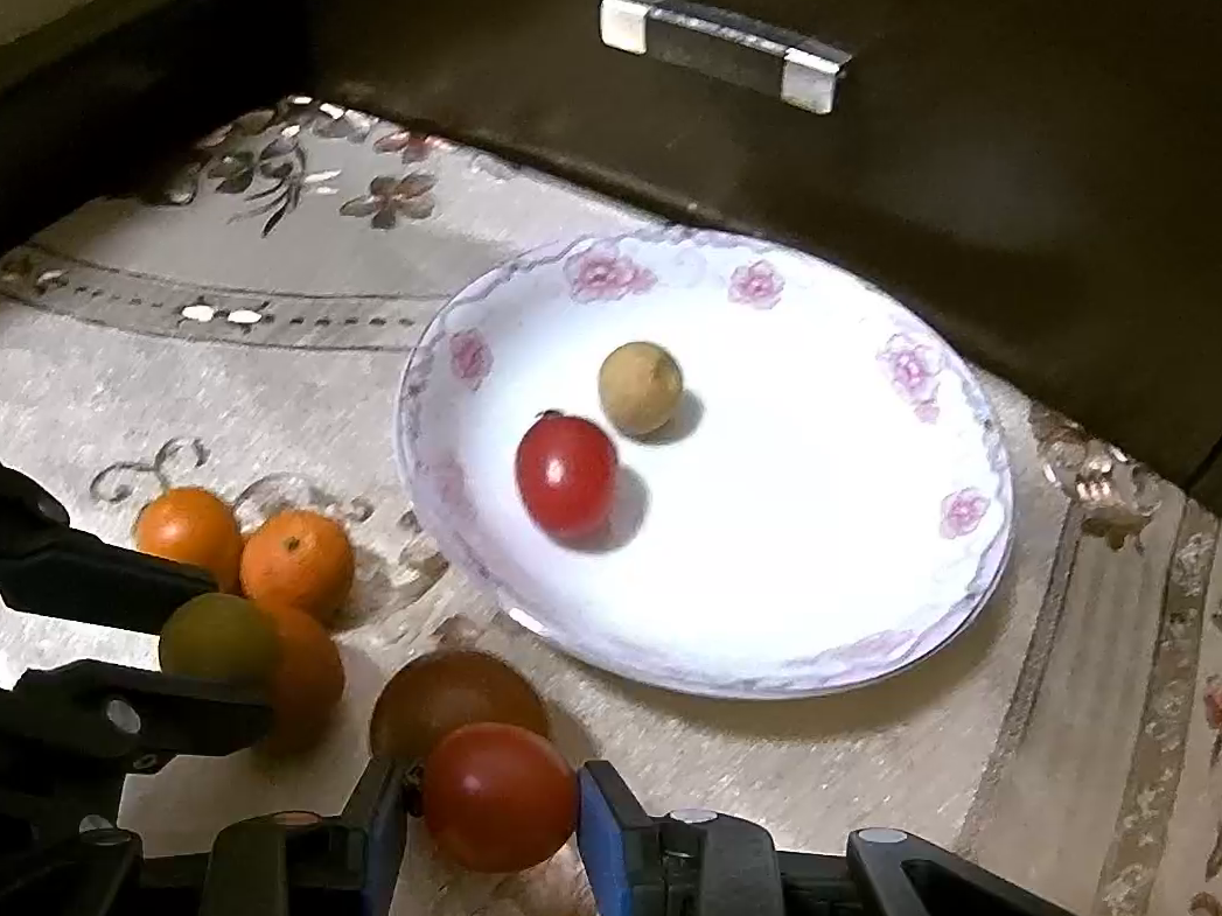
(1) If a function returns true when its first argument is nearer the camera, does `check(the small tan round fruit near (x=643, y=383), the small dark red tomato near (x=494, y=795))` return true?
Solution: no
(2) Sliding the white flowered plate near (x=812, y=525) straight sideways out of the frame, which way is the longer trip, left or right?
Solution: left
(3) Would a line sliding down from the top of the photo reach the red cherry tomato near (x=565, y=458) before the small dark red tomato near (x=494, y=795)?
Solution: yes
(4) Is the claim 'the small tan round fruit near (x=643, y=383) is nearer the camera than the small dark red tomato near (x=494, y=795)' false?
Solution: yes
